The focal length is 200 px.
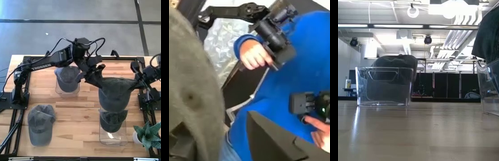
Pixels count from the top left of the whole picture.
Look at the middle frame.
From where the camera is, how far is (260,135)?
8.8 cm

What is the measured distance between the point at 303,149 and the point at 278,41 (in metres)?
0.583

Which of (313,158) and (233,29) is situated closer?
(313,158)

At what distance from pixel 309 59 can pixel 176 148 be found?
726 millimetres

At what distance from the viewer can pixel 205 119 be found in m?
0.092

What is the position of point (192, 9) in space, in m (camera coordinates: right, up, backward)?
(-0.147, 0.185, -0.508)

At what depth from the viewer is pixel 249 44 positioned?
67.6 cm

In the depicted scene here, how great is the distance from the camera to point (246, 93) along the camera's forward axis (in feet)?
7.788

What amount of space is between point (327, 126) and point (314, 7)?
185.5 centimetres

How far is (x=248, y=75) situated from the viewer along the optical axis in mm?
2385

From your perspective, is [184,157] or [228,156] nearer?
[184,157]

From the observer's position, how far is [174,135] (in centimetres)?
6.9

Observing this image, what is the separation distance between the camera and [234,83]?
2.494 m

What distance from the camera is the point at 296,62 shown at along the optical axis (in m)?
0.756

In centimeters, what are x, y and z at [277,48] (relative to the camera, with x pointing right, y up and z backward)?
(8.2, 9.7, -64.1)

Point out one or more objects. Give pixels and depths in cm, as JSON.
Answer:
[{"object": "cloth", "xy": [197, 139], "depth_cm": 7.4}]

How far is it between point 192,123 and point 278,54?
0.578m
